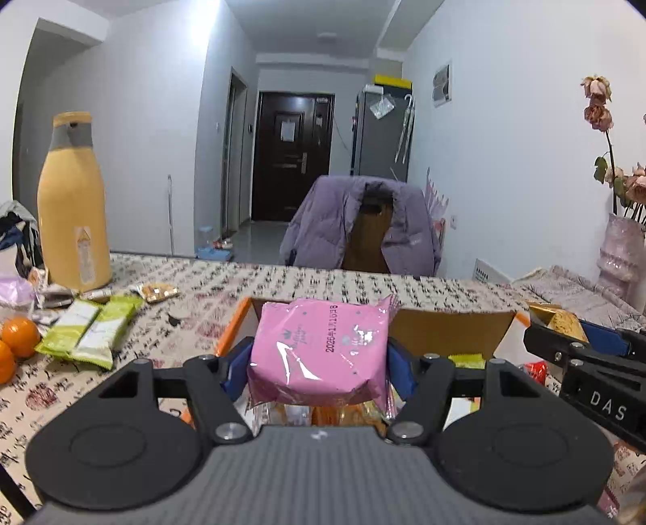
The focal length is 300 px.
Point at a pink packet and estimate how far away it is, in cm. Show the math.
Position in the image: (317, 352)
Endpoints: (253, 346), (385, 352)
Apparent span = sqrt((385 - 253)^2 + (352 - 346)^2) = 132 px
Real span: about 6.1 cm
Depth = focal length * real span / apparent span = 300 * 6.1 / 132 = 13.9 cm
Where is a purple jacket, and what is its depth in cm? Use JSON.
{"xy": [317, 236], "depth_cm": 111.9}
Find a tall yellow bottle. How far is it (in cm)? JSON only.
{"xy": [70, 186], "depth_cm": 34.2}
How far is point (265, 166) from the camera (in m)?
4.447
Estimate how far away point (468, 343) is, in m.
0.327
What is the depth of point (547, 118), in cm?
83.2
